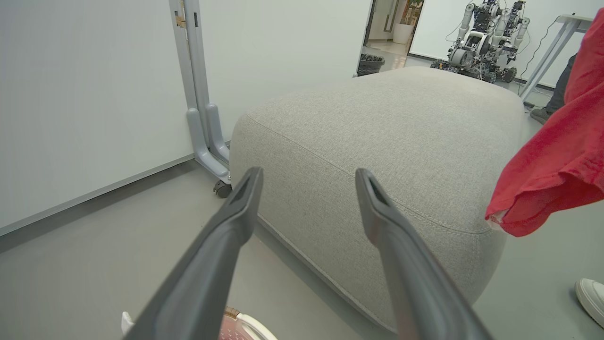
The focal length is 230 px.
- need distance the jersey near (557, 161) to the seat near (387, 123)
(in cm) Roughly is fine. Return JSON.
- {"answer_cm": 26}
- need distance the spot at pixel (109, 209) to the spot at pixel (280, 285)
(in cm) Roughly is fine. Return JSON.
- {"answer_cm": 54}
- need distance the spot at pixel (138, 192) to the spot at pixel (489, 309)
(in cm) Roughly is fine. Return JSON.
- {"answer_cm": 101}
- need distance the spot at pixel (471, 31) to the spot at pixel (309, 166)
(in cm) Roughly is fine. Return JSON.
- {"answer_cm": 269}
